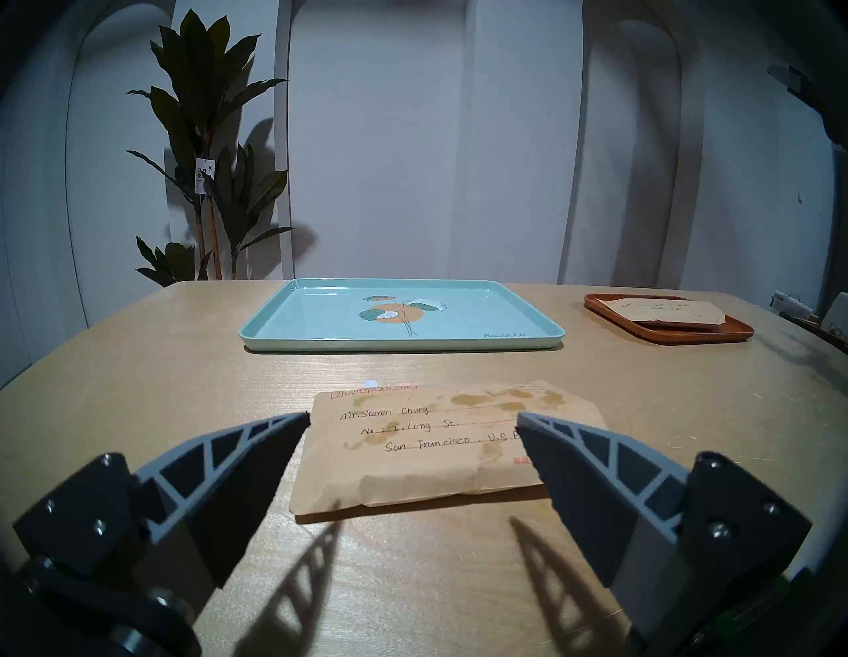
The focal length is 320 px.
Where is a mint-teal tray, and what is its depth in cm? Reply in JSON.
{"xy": [299, 316], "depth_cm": 39.0}
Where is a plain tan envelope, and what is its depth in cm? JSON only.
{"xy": [665, 309], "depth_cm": 41.5}
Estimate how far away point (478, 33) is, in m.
1.143
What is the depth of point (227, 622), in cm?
9.5
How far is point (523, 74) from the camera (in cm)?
121.9
